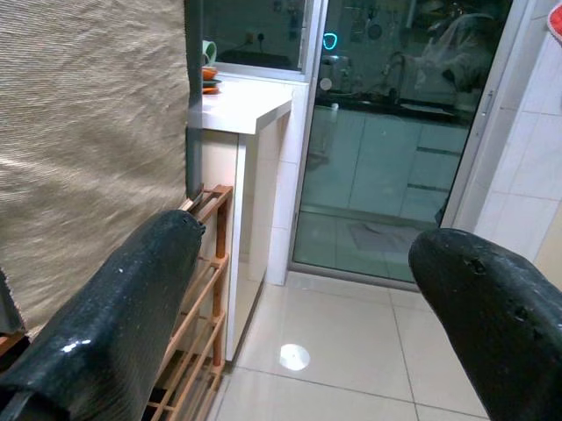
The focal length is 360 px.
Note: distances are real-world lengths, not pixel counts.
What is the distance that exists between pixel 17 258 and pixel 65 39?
0.178 m

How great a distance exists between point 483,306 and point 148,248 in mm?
70

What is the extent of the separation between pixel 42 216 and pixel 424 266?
0.994ft

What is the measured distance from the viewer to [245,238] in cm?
88.2

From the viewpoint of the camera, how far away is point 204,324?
32.87 inches

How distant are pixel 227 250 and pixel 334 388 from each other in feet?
1.694

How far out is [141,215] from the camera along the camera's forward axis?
0.424m

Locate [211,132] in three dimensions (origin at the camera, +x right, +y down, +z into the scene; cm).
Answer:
(-15.4, -16.0, 75.1)

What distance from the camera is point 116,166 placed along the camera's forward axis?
1.200 feet

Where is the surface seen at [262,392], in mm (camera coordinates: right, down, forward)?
(-60, 507, 975)

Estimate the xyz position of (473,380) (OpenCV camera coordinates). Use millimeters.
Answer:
(42, 38, 78)

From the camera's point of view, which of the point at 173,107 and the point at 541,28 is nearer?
the point at 173,107

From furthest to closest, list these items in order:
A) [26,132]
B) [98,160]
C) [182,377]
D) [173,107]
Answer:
[182,377]
[173,107]
[98,160]
[26,132]

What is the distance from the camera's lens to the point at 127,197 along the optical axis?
1.283 feet

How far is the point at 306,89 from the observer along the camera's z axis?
1080 millimetres

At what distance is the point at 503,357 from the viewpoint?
0.221 ft

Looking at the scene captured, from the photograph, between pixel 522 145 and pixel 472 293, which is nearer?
pixel 472 293

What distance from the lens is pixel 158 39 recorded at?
1.335ft

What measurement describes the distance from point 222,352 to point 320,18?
977 mm

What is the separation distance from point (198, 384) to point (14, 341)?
660 millimetres

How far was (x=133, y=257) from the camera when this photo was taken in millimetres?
70

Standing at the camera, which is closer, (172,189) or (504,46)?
(172,189)

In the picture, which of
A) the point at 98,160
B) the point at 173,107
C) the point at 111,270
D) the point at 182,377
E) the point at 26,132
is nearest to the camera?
the point at 111,270
